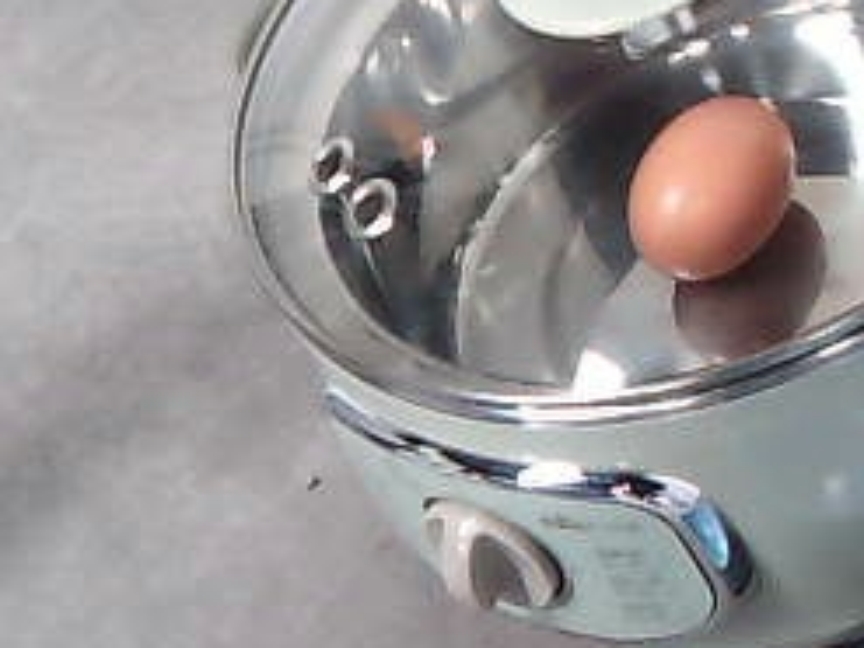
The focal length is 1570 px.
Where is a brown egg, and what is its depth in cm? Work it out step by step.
Location: (708, 197)
Edge pixels: (711, 99), (711, 274)
Size in pixels = 274 - 99 = 175 px
Actual size ~ 4.9 cm
Distance from the camera = focal length * actual size / size in pixels = 1570 * 4.9 / 175 = 44.0 cm
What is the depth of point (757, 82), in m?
0.483
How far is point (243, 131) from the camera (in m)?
0.417
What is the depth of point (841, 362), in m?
0.328
